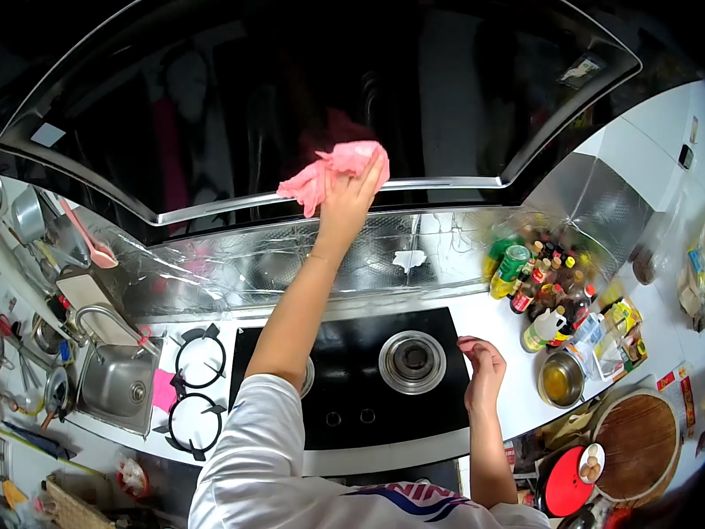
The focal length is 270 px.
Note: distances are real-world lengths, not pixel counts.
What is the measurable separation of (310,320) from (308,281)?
5.7 centimetres

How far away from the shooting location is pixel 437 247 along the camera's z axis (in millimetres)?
753

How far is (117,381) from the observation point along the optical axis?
0.818 m

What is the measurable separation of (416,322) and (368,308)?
286 millimetres

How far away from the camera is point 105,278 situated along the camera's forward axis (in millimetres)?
670

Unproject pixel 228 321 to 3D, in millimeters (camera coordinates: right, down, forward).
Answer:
(-449, 206, 902)

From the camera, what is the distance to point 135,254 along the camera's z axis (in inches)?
24.71

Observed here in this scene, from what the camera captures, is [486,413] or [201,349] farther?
[201,349]

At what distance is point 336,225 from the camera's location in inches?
16.76

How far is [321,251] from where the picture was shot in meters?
0.431

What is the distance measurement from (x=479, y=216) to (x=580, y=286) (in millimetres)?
464

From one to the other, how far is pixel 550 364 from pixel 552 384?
0.069m

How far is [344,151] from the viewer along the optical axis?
33.2 centimetres

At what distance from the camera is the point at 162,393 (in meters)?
0.674

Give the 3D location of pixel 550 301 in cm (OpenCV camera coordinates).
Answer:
(69.7, 12.1, 76.0)

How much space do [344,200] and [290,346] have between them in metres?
0.228

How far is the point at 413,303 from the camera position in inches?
35.74

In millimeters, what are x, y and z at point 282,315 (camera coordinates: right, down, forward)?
(-96, 70, 361)

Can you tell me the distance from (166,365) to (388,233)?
0.883 metres
